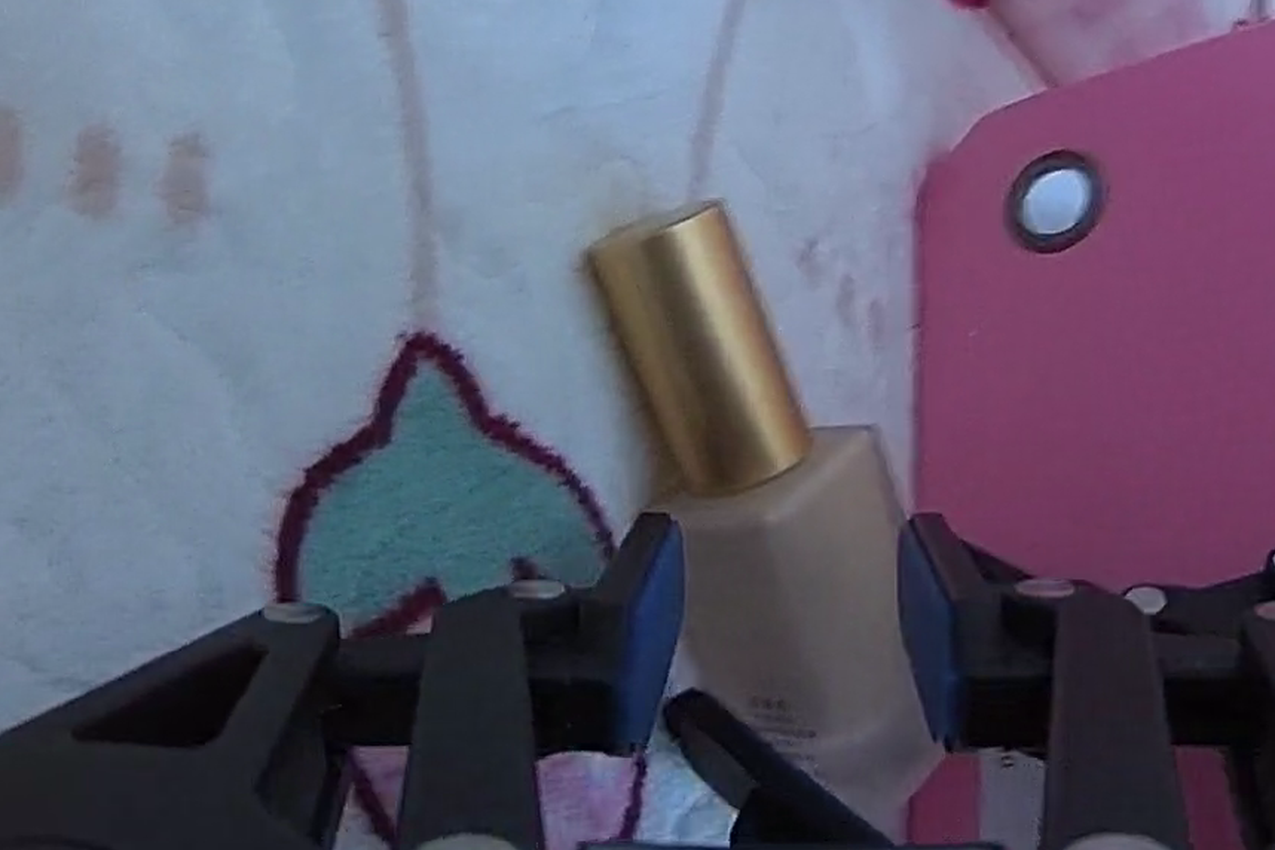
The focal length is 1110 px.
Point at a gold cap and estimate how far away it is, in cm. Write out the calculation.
Position in the image: (672, 275)
Opposite edges: (650, 221), (753, 487)
Apparent span = sqrt((753 - 650)^2 + (487 - 221)^2) = 285 px
Real span: about 4.5 cm
Distance = focal length * real span / apparent span = 1110 * 4.5 / 285 = 17.5 cm
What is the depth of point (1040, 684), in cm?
10.0
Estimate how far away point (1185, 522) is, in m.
0.201
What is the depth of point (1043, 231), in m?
0.245
